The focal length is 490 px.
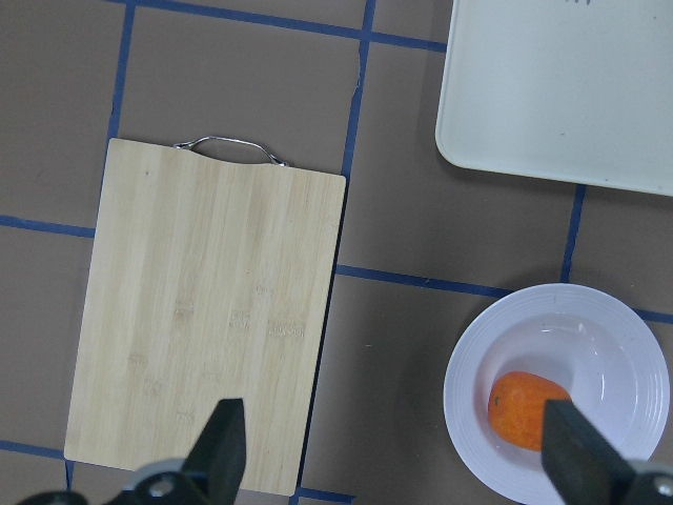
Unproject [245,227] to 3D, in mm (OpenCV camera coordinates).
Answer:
(-95, -27, 493)

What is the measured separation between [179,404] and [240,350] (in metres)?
0.084

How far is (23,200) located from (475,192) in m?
0.466

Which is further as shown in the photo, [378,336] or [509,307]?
[378,336]

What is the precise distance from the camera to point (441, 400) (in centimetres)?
51.1

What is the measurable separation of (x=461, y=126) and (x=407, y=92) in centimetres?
6.5

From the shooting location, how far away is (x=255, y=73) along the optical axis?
1.626ft

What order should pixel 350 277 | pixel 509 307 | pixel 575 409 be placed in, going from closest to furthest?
pixel 575 409 → pixel 509 307 → pixel 350 277

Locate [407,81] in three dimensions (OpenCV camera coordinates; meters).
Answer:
(0.069, -0.176, 0.495)

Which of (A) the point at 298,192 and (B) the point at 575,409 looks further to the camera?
(A) the point at 298,192

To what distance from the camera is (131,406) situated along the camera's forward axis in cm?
50.2

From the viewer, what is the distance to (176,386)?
50.0 centimetres

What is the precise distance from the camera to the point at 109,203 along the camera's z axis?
492mm

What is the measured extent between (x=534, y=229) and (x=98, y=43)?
48.5 centimetres

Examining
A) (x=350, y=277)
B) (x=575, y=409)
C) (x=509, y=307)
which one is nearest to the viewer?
(x=575, y=409)

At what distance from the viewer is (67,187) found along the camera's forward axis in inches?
19.74

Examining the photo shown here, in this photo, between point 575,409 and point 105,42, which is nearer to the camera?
point 575,409

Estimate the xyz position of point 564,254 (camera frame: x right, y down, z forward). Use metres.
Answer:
(0.232, 0.000, 0.504)

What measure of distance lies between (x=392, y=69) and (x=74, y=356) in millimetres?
443

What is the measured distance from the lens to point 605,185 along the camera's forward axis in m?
0.496

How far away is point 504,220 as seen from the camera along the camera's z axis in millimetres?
501

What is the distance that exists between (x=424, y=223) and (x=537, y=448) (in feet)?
0.787

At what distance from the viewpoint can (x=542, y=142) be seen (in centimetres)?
49.5
